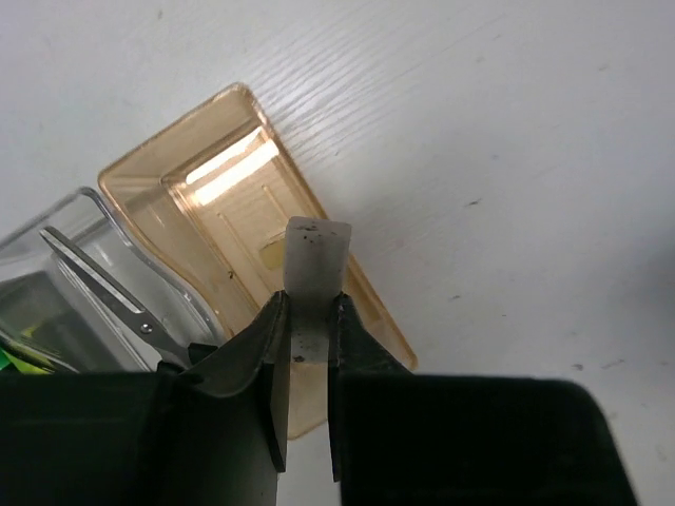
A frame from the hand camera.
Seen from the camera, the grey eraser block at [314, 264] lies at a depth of 141 mm.
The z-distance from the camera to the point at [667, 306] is 278 mm.
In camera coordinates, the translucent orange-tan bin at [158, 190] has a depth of 247 mm.
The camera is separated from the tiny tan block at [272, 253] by 259 mm.
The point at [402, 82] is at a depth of 242 mm.
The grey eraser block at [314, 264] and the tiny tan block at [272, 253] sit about 121 mm from each other.
